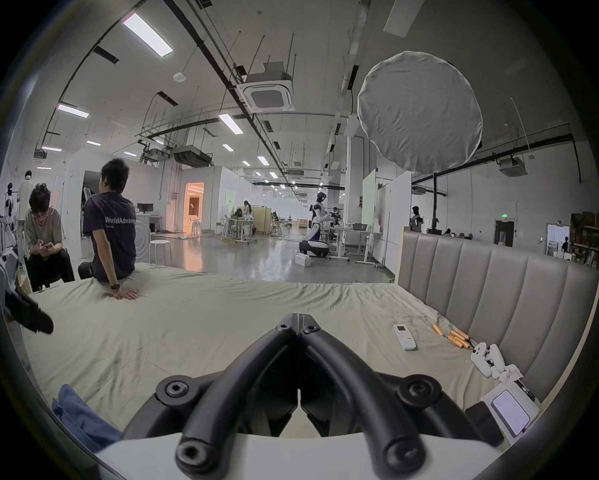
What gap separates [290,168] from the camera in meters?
7.584

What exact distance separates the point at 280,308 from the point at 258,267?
8.392 feet

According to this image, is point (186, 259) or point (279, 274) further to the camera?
point (186, 259)

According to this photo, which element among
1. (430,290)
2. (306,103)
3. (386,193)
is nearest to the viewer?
(430,290)

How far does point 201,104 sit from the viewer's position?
4.105 metres

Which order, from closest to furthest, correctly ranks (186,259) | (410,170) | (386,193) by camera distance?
(410,170) → (186,259) → (386,193)

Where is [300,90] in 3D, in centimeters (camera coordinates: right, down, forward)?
(2.3, -459.7, 417.8)

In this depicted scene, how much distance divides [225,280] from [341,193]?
6666 millimetres

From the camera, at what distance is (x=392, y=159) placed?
1081mm

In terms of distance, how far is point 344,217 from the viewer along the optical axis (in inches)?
230.51

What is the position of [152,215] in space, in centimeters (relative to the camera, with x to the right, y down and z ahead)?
(-602.1, -99.7, 556.8)

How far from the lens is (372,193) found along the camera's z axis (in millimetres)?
3832

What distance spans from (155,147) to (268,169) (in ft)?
17.072

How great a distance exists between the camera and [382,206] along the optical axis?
371.1 cm

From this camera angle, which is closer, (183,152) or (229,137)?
(183,152)

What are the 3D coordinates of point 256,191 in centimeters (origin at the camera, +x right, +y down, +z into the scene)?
(-187.0, -212.0, 732.9)

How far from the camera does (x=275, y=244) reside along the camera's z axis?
18.552 ft

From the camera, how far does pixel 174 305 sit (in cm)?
58.7

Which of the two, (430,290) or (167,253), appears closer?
(430,290)

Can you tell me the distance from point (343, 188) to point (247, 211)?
389.3 centimetres

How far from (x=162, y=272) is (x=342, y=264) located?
3310mm

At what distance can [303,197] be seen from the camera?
7.076 m

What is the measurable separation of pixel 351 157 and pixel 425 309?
240.01 inches
